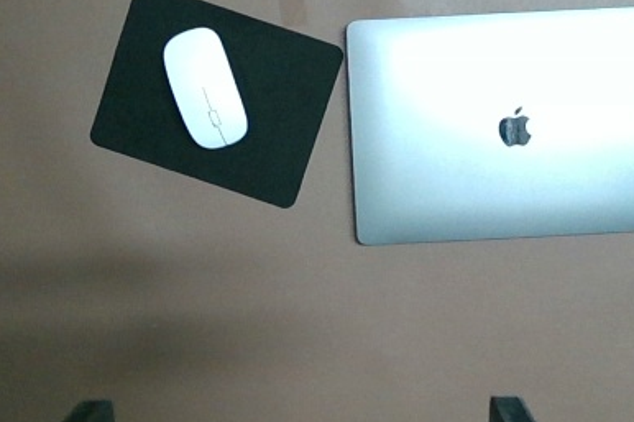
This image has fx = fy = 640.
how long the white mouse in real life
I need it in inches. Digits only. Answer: 4.4
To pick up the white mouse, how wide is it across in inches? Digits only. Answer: 2.2
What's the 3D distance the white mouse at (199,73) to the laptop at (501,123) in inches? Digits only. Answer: 11.2
